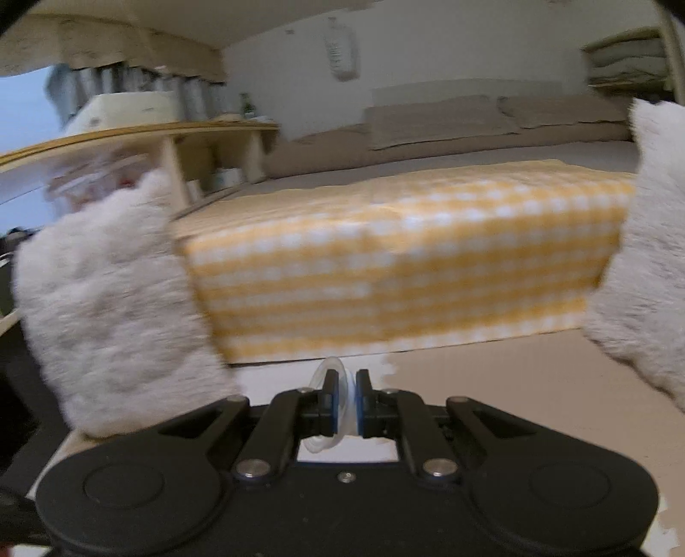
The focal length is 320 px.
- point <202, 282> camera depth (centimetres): 45.5
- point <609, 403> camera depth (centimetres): 27.7
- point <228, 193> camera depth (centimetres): 117.8
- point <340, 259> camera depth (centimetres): 40.5
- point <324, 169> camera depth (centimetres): 141.1
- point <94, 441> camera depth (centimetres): 39.7
